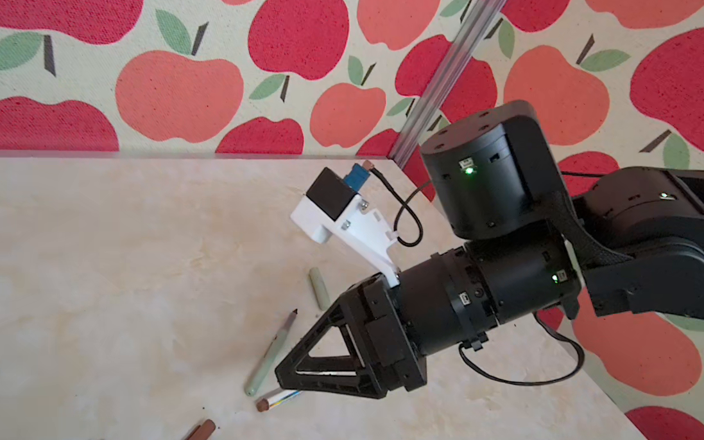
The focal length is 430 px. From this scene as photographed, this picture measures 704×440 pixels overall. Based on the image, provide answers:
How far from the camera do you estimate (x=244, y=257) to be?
1.750ft

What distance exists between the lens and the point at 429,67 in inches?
35.50

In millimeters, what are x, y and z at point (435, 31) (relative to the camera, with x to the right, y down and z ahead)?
(155, -339, 843)

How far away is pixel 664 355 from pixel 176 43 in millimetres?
838

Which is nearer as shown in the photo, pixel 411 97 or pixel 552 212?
pixel 552 212

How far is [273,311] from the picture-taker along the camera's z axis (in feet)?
1.625

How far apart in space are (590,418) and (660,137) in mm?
404

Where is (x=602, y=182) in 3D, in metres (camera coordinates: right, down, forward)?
(0.162, -0.023, 0.299)

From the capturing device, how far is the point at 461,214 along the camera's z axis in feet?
0.878

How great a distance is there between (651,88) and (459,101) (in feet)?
1.064

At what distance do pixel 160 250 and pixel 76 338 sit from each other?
13.4cm

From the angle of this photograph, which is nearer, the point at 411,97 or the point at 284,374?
the point at 284,374

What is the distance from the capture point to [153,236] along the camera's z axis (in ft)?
1.592

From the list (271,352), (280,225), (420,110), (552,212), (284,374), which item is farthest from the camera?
(420,110)

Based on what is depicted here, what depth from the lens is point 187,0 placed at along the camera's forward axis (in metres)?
0.524

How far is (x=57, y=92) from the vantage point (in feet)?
1.614

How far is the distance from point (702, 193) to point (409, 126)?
0.732 metres

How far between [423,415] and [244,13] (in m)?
0.532

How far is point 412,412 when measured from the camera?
1.619ft

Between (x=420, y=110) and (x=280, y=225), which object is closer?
(x=280, y=225)

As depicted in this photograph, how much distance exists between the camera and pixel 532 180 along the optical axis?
256mm

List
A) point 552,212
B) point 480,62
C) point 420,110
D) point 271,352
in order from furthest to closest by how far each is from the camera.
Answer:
point 420,110
point 480,62
point 271,352
point 552,212

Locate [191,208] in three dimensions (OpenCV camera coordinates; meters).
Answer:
(-0.213, -0.014, 0.549)
